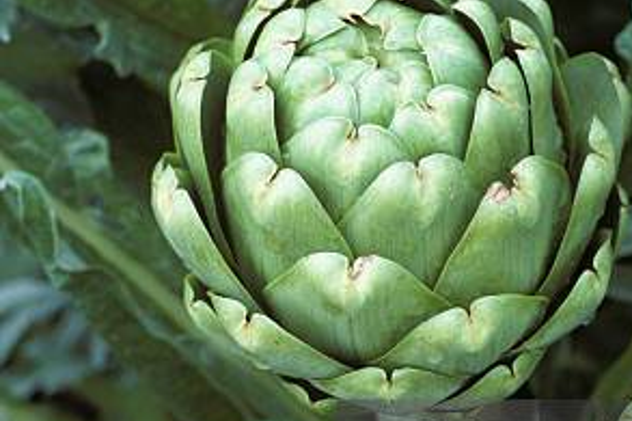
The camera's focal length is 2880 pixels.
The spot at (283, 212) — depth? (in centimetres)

Around 67.8 cm.

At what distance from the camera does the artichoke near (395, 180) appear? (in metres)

Around 0.671 m.

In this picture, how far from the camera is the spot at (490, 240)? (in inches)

Around 26.7 in.

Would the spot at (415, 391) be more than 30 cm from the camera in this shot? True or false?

True.

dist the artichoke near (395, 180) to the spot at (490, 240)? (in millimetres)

Around 27 mm.

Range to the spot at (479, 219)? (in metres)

Around 0.676 m.

